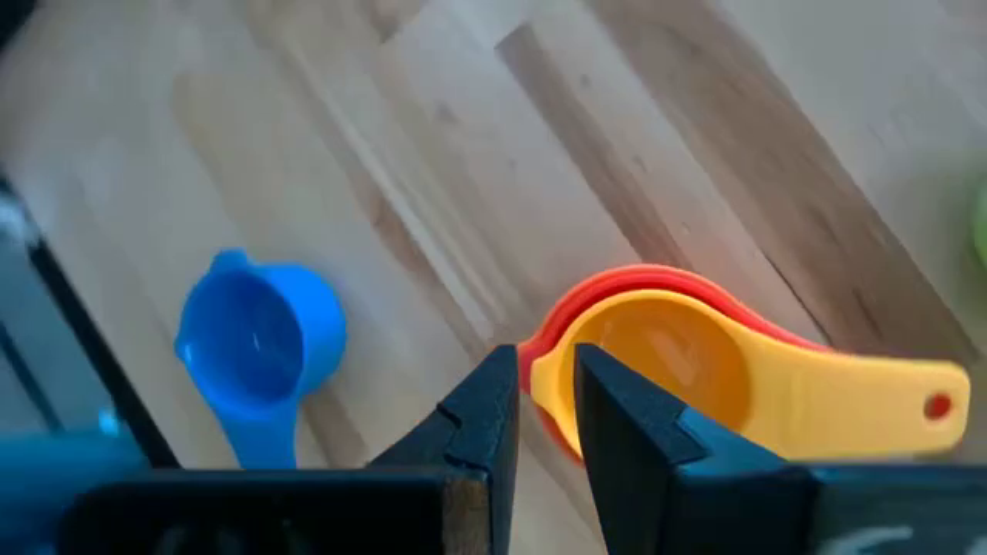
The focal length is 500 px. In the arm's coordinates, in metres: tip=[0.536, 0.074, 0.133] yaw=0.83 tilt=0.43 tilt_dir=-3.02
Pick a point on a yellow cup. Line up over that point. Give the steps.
Yellow cup: pixel (741, 370)
Where the gripper would land: (602, 315)
Gap right in the image ≈ 0.046 m
Gap up in the image ≈ -0.018 m
Image right, in the arm's axes = (cos(yaw), sin(yaw)) = (cos(0.83), sin(0.83)) = (0.675, 0.738)
Image up, in the arm's axes = (-sin(yaw), cos(yaw)) = (-0.738, 0.675)
Move = gap right * image right + gap up * image up = 0.046 * (0.675, 0.738) + (-0.018) * (-0.738, 0.675) = (0.044, 0.022) m
New position = tip + move = (0.536, 0.074) + (0.044, 0.022) = (0.580, 0.096) m
Length of the move = sqrt(0.044^2 + 0.022^2) = 0.049 m
Lined up before moving (within 0.02 m)? 0.049 >= 0.02, so no
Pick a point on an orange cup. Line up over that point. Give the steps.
Orange cup: pixel (574, 315)
Where the gripper would land: (602, 315)
Gap right in the image ≈ -0.011 m
Gap up in the image ≈ -0.002 m
Image right, in the arm's axes = (cos(yaw), sin(yaw)) = (cos(0.83), sin(0.83)) = (0.675, 0.738)
Image up, in the arm's axes = (-sin(yaw), cos(yaw)) = (-0.738, 0.675)
Move = gap right * image right + gap up * image up = -0.011 * (0.675, 0.738) + (-0.002) * (-0.738, 0.675) = (-0.006, -0.009) m
New position = tip + move = (0.536, 0.074) + (-0.006, -0.009) = (0.530, 0.065) m
Length of the move = sqrt((-0.006)^2 + (-0.009)^2) = 0.011 m
Lined up before moving (within 0.02 m)? 0.011 < 0.02, so yes
